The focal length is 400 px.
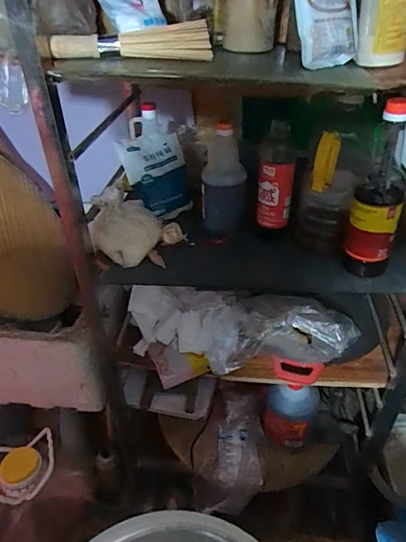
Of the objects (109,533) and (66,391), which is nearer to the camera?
(109,533)

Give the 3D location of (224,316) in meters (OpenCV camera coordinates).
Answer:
(0.052, 0.109, 0.954)

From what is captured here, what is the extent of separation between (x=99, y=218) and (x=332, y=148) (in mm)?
415

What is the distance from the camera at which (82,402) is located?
94.9cm

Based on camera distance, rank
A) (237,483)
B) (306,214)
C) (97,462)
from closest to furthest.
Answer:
(306,214) < (237,483) < (97,462)

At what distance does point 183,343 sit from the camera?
0.971 m

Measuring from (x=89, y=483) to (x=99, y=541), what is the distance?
2.387 ft

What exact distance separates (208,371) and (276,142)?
1.829ft

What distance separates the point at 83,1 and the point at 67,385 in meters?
0.744

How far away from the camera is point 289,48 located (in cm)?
66.3

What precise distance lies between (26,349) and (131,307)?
248 millimetres

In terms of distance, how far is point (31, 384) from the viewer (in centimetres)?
93.1

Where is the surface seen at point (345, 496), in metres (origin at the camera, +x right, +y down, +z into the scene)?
(0.390, 0.615, 1.094)

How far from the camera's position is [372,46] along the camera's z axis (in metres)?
0.550

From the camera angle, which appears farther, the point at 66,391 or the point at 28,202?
the point at 28,202

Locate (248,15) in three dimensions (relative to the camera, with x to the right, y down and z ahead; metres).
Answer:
(0.069, -0.390, 0.613)

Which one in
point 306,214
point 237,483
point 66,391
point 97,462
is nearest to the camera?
point 306,214

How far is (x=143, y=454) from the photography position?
111.8 centimetres

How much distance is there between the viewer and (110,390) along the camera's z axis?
0.964m

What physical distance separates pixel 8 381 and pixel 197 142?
0.766m

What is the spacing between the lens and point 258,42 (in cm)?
66.5

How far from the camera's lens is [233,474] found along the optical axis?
3.400ft

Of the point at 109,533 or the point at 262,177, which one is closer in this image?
the point at 109,533
